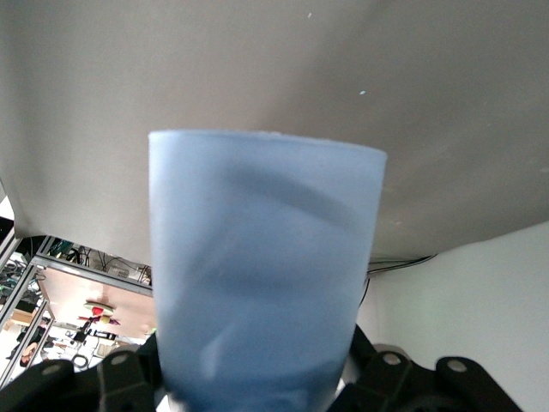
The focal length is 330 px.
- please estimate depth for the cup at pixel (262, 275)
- Roughly 8.5 cm.
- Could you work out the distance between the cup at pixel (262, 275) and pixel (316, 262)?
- Roughly 1.5 cm.
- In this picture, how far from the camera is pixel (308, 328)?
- Roughly 9.4 cm.
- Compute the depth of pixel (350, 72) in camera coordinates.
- Roughly 50.7 cm.
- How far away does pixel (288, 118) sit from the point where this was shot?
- Roughly 60.7 cm.
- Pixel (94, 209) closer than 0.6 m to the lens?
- No.
